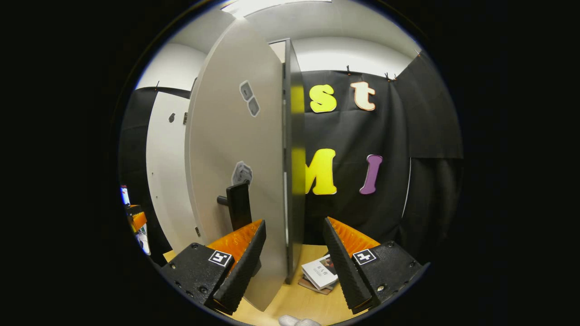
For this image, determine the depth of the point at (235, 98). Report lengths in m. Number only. 0.145
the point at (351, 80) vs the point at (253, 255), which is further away point at (351, 80)
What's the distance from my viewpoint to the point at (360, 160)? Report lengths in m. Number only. 0.731
